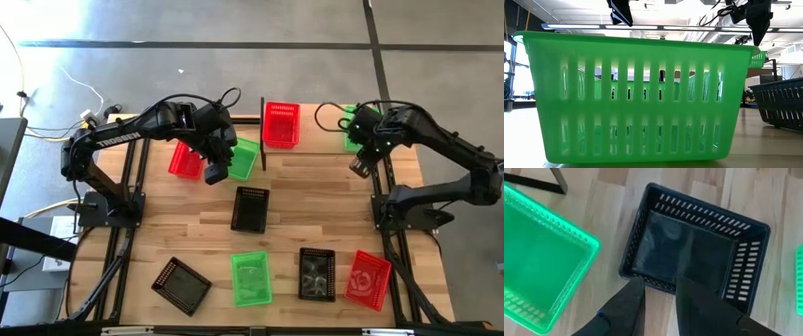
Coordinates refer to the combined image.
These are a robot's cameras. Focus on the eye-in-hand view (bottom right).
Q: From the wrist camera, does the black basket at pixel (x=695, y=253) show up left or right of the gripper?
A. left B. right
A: B
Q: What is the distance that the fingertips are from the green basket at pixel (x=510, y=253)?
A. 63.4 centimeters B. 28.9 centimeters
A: B
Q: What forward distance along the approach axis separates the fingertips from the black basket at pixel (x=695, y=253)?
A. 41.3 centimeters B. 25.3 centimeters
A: B
